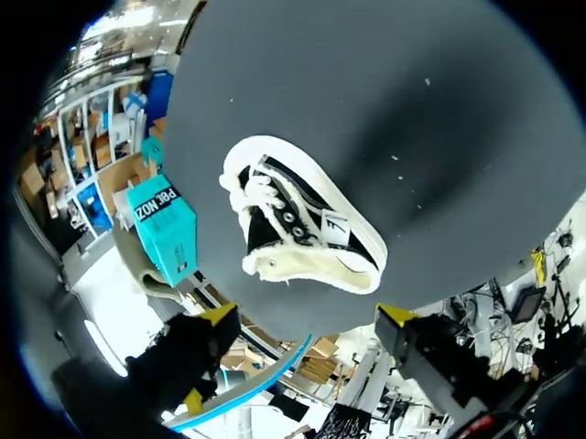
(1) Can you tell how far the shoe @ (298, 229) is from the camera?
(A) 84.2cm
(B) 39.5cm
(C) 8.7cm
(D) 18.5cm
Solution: (D) 18.5cm
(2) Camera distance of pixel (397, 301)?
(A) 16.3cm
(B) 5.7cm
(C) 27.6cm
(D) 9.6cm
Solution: (C) 27.6cm
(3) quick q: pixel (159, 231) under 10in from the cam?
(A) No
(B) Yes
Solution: (A) No
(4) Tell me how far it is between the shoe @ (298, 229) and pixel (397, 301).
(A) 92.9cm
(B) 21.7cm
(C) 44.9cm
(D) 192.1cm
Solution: (B) 21.7cm
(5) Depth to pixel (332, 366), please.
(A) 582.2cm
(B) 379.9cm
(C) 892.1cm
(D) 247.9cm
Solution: (D) 247.9cm
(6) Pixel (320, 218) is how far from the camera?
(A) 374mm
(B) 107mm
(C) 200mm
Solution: (C) 200mm
